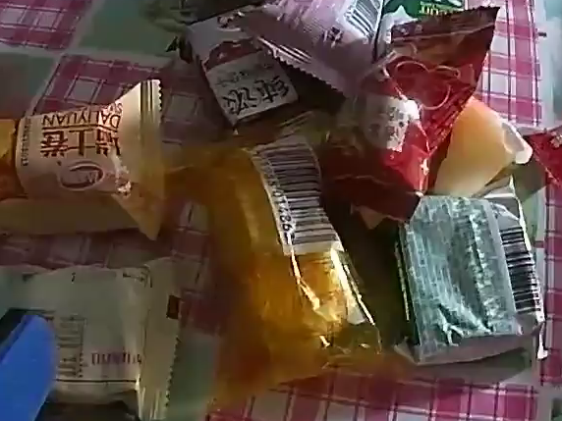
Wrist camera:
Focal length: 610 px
- the red pack at (390, 129) range from camera: 201 mm
- the red pack at (390, 129) longest dimension: 79 mm
